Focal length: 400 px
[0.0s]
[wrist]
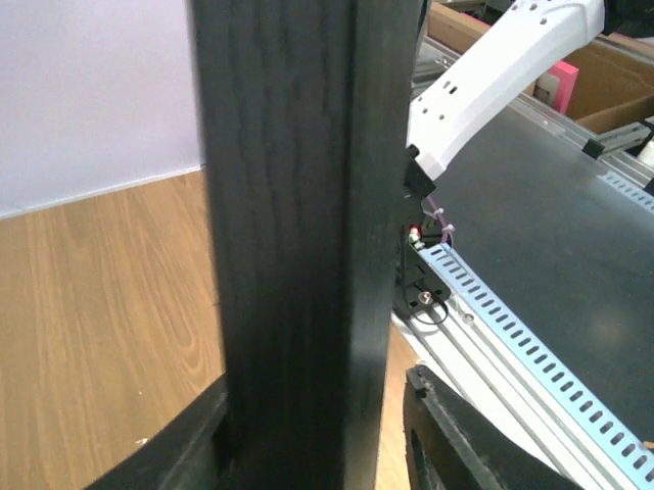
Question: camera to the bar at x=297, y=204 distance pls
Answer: 5.1 centimetres.

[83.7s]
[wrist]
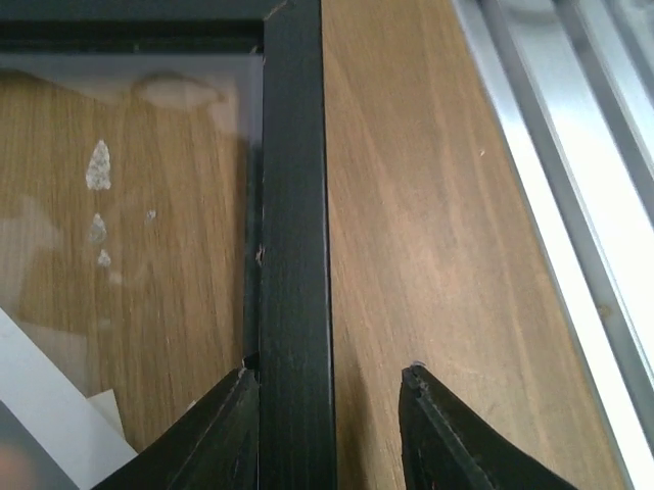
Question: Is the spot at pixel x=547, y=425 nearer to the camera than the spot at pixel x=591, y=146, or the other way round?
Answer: The spot at pixel x=547, y=425.

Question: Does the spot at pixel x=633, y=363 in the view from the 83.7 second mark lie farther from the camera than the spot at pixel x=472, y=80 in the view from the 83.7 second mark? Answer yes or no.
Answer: No.

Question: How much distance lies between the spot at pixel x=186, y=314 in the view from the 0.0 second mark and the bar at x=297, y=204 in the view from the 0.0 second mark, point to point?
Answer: 39.4 centimetres.

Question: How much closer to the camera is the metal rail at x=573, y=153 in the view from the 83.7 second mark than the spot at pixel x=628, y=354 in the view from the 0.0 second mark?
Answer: 28.1 centimetres.

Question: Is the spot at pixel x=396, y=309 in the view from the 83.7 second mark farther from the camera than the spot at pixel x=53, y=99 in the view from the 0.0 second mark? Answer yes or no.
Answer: No.

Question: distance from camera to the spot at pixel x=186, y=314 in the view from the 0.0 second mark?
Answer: 41.1 centimetres.

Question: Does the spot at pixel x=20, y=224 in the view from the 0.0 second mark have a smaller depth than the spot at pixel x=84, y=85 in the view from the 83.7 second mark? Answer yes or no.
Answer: No.

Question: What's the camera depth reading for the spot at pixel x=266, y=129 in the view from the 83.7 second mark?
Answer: 11.3 centimetres.

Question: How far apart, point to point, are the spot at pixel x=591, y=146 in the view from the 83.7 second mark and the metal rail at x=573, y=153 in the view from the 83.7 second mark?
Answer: 0.8 centimetres.

